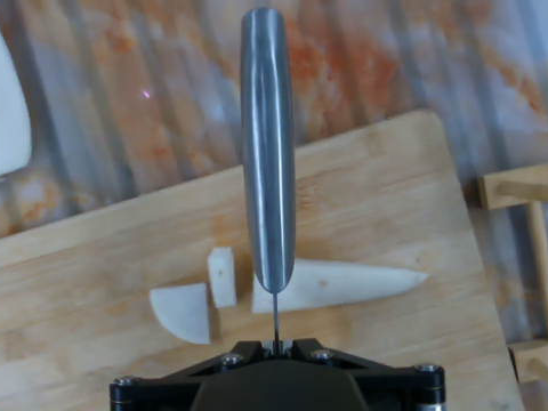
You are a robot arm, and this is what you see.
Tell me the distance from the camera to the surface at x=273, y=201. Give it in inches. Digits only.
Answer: 5.8
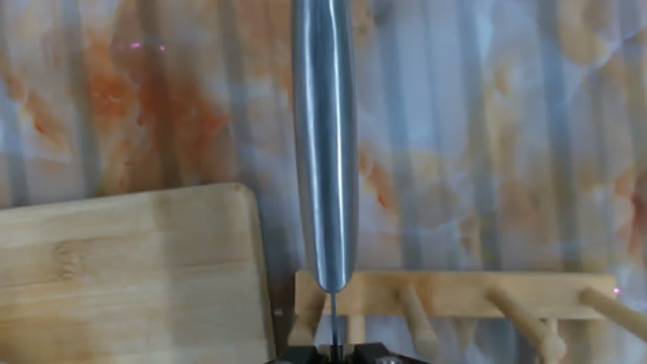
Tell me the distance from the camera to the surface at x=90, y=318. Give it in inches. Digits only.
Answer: 12.3
